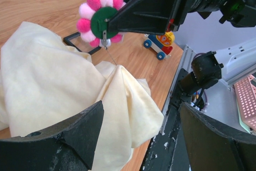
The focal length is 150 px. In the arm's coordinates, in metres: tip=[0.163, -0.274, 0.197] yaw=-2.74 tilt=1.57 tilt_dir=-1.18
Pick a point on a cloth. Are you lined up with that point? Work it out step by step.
Cloth: pixel (54, 82)
Spot straight below the gripper: (118, 126)
Gap right in the picture ≈ -0.088 m
Gap up in the picture ≈ 0.051 m
Picture right, in the arm's axes = (cos(yaw), sin(yaw)) = (cos(-2.74), sin(-2.74)) = (-0.920, -0.391)
Picture up, in the arm's axes = (-sin(yaw), cos(yaw)) = (0.391, -0.920)
Move = gap right × picture right + gap up × picture up = -0.088 × (-0.920, -0.391) + 0.051 × (0.391, -0.920) = (0.101, -0.013) m
New position = tip + move = (0.163, -0.274) + (0.101, -0.013) = (0.264, -0.287) m
Length of the move = √(0.101² + (-0.013)²) = 0.102 m
Lined up (within 0.02 m)? 0.102 ≥ 0.02, so no
